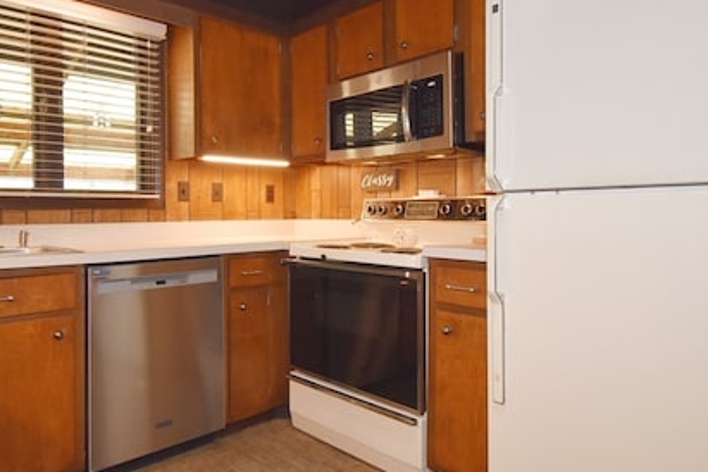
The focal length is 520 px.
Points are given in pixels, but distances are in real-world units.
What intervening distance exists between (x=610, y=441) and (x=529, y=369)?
239 mm

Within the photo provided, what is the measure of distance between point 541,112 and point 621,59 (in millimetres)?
215

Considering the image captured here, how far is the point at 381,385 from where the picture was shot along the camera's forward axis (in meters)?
2.25

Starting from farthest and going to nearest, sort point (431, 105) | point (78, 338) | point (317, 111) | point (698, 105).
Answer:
point (317, 111) → point (431, 105) → point (78, 338) → point (698, 105)

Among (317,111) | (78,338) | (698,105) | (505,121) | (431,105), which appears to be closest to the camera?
(698,105)

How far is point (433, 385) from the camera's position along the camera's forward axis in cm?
210

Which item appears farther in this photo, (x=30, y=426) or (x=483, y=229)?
(x=483, y=229)

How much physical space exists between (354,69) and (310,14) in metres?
0.58

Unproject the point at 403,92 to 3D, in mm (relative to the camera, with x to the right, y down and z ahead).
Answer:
(218, -661, 2391)

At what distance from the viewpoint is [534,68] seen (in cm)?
149

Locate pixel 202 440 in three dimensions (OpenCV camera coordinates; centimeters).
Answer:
(-72, 96, 244)

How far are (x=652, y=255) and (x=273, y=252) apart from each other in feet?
5.64

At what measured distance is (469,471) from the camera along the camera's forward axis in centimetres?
202

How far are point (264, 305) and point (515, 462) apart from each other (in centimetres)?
140

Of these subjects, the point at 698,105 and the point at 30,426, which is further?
the point at 30,426

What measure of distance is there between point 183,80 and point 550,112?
1941 millimetres

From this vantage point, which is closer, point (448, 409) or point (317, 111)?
point (448, 409)

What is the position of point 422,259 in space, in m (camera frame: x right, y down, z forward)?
(0.26, 0.09, 2.08)

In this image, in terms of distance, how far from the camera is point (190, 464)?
7.34 feet

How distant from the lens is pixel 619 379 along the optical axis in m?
1.40

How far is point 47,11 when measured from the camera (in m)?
2.16

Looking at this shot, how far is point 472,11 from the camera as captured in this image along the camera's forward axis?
2.21m

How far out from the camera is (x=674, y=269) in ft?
4.31
